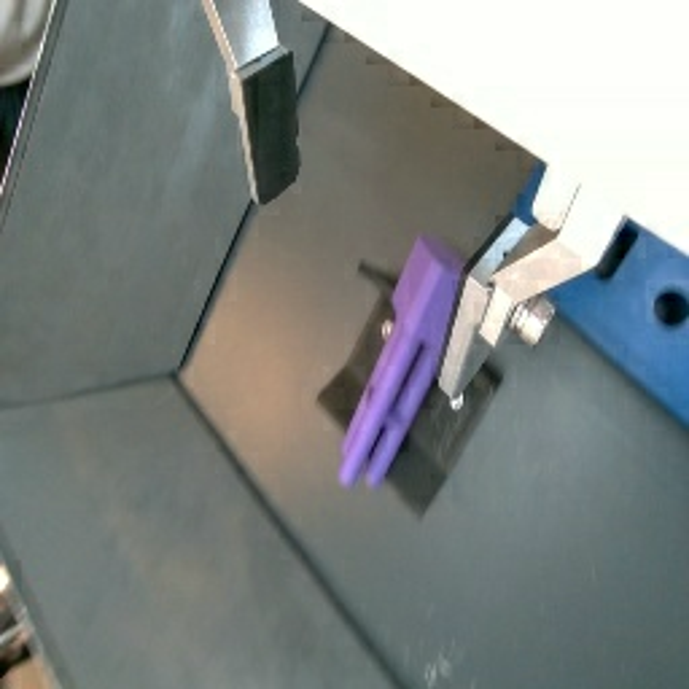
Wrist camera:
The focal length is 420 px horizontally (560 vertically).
In the real scene, the spot at (477,426) and the spot at (76,130) are separated by 42.6 centimeters, point to point.
Of the spot at (658,270) and the spot at (76,130), the lower depth value goes to the spot at (658,270).
The actual distance between the spot at (407,660) and the spot at (483,485) is close to 14.3 centimeters.
The estimated depth of the spot at (483,485) from the camera is 35.3 centimeters.
The real-world distance between the spot at (133,609) and the spot at (135,625) is approximately 1.2 centimeters.
From the viewpoint of this photo, the spot at (407,660) is 38.1 centimeters away.
